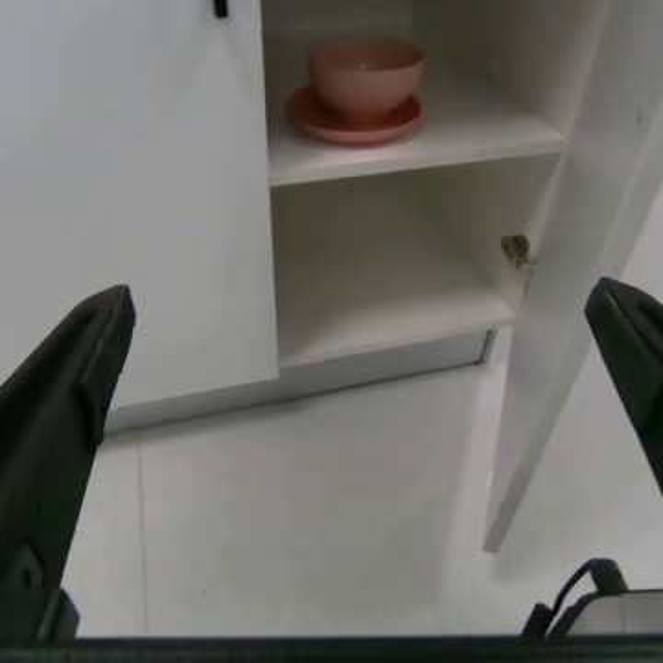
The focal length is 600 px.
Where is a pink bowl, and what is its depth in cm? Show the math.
Location: (358, 91)
Opposite edges: (314, 80), (418, 80)
Size in pixels = 418 - 314 = 104 px
Actual size: about 12.3 cm
Depth = focal length * actual size / size in pixels = 600 * 12.3 / 104 = 71.0 cm
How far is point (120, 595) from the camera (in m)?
0.718
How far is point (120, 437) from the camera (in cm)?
86.6
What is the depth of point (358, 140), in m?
0.694
